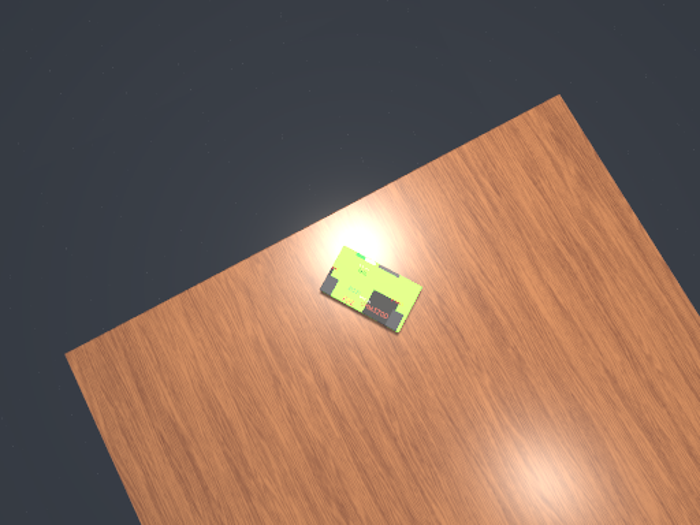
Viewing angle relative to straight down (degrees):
7°
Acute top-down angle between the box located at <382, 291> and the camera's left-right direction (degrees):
28°
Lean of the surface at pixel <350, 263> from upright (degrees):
90°
